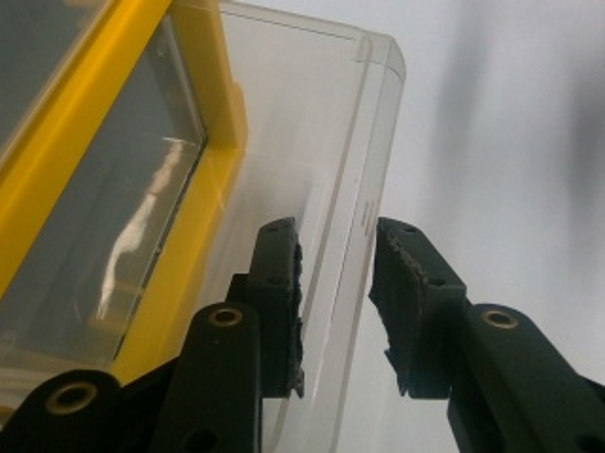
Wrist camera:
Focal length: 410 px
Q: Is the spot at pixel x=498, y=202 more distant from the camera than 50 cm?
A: No.
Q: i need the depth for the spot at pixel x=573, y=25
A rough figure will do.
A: Looking through the camera, the spot at pixel x=573, y=25 is about 28 cm away.
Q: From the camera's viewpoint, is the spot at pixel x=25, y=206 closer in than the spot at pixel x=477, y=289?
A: Yes.
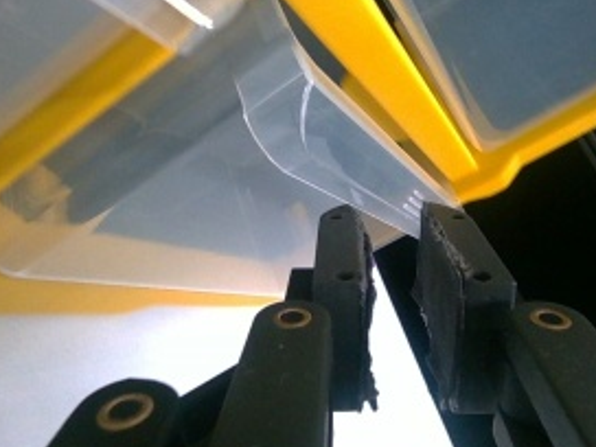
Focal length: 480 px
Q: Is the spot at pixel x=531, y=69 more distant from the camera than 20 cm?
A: No.
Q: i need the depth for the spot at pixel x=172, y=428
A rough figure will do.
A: Looking through the camera, the spot at pixel x=172, y=428 is about 5 cm away.
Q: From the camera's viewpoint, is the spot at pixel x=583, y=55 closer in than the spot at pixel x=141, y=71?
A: No.
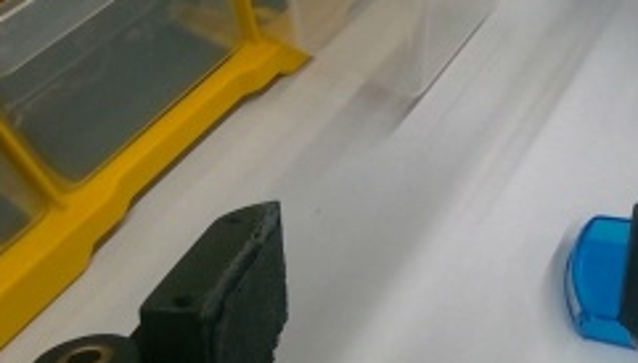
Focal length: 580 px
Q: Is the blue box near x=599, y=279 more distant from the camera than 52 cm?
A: No.
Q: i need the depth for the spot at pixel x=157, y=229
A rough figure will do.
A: Looking through the camera, the spot at pixel x=157, y=229 is about 27 cm away.
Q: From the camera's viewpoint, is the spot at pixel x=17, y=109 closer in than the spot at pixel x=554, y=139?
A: Yes.
